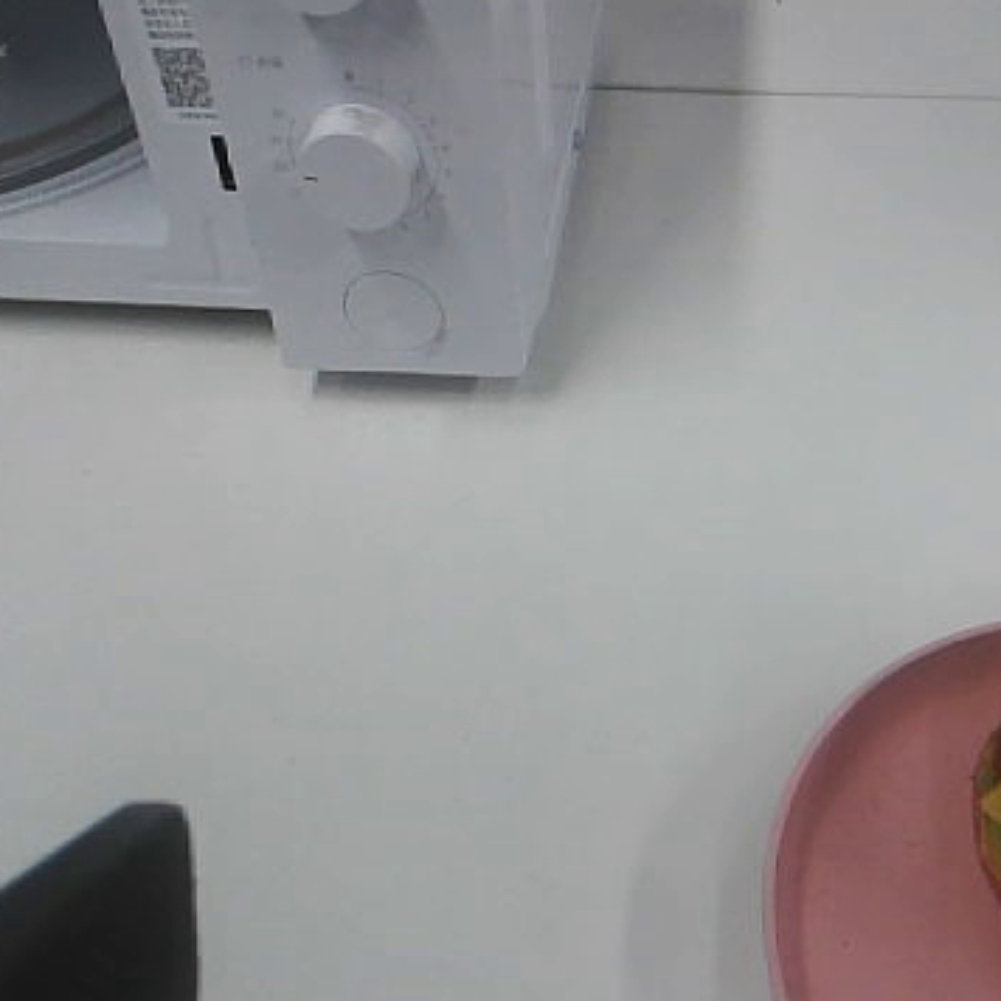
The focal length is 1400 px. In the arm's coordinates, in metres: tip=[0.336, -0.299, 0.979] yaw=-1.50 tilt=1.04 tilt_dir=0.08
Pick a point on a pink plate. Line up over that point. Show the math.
Pink plate: at (881, 875)
Where the gripper would land: below the picture
Offset right in the picture ≈ 0.064 m
Offset up in the picture ≈ 0.113 m
Picture right, in the arm's axes = (cos(yaw), sin(yaw)) = (cos(-1.50), sin(-1.50)) = (0.071, -0.997)
Picture up, in the arm's axes = (-sin(yaw), cos(yaw)) = (0.997, 0.071)
Move = offset right × picture right + offset up × picture up = 0.064 × (0.071, -0.997) + 0.113 × (0.997, 0.071) = (0.117, -0.056) m
Target = tip + move = (0.336, -0.299) + (0.117, -0.056) = (0.453, -0.355) m
Length of the move = √(0.117² + (-0.056)²) = 0.130 m
Lined up to begin with (within 0.02 m)? 0.130 ≥ 0.02, so no
